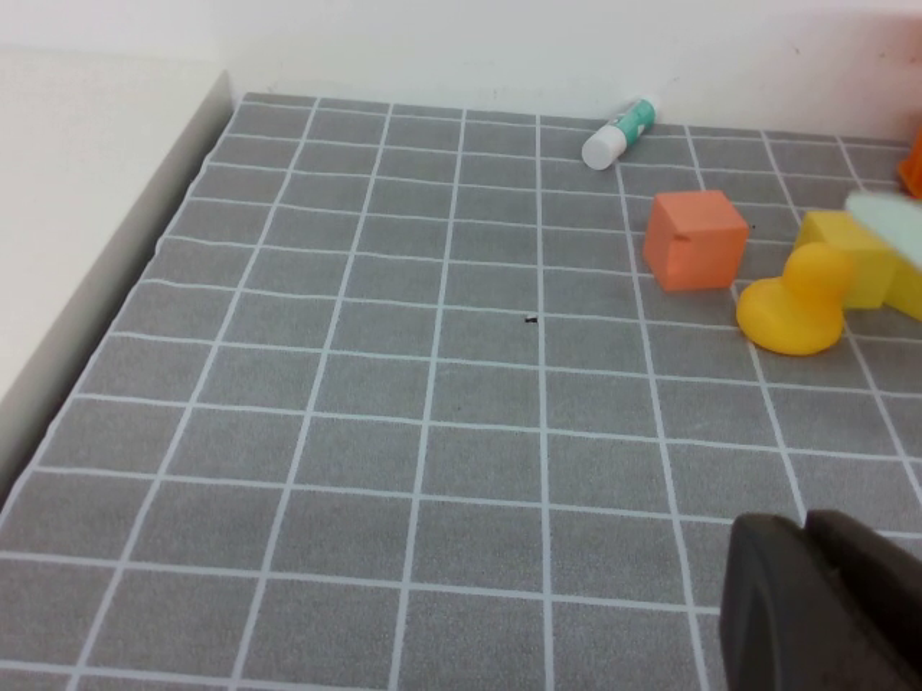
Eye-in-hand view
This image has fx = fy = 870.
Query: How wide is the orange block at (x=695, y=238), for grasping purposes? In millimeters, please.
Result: 51 millimeters.
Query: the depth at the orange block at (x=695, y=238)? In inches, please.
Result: 16.7 inches.
